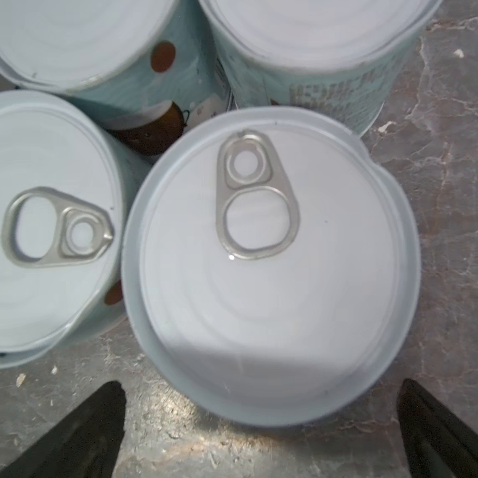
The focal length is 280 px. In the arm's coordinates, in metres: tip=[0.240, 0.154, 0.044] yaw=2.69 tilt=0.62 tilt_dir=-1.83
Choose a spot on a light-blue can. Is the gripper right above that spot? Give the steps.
Light-blue can: at (314, 53)
Spot straight below the gripper: (258, 400)
Offset right in the picture ~ 0.019 m
Offset up in the picture ~ 0.095 m
Picture right, in the arm's axes = (cos(yaw), sin(yaw)) = (cos(2.69), sin(2.69)) = (-0.900, 0.436)
Picture up, in the arm's axes = (-sin(yaw), cos(yaw)) = (-0.436, -0.900)
Move = offset right * picture right + offset up * picture up = 0.019 * (-0.900, 0.436) + 0.095 * (-0.436, -0.900) = (-0.059, -0.077) m
Target = tip + move = (0.240, 0.154) + (-0.059, -0.077) = (0.181, 0.077) m
Distance to move = sqrt((-0.059)**2 + (-0.077)**2) = 0.097 m
Lined up (within 0.02 m)? 0.097 >= 0.02, so no
